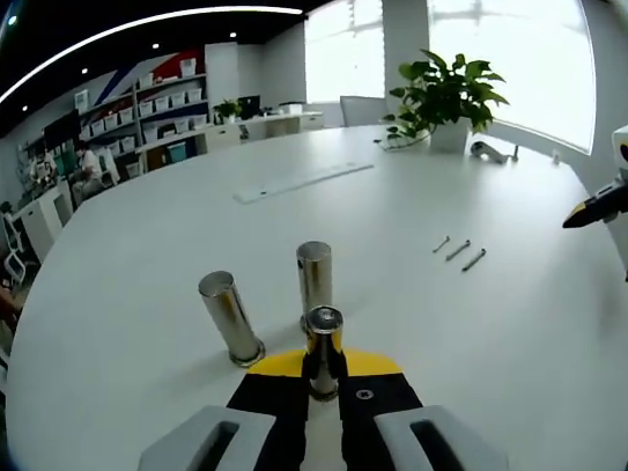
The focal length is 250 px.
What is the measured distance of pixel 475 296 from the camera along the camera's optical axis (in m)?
0.171

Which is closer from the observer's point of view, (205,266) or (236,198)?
(205,266)

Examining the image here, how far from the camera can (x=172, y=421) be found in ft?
0.321

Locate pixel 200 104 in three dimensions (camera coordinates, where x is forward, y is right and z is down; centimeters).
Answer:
(403.9, -228.2, -263.9)

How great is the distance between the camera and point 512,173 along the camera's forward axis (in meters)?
0.521

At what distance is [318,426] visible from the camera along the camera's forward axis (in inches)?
4.05

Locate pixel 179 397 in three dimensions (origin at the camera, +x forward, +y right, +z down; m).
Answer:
(0.114, -0.087, 0.102)

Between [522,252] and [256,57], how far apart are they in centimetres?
599.2

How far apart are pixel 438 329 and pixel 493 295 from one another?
71mm

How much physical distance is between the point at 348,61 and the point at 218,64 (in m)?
2.968

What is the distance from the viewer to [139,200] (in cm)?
44.5

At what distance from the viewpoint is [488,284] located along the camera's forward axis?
0.594 ft

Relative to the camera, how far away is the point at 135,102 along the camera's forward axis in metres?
3.194

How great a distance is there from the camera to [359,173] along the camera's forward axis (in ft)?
1.525

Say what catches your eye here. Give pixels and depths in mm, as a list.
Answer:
- potted plant (448, 100): 600 mm

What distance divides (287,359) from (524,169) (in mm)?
916

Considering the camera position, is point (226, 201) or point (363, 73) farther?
point (363, 73)

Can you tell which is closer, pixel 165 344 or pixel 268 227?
pixel 165 344
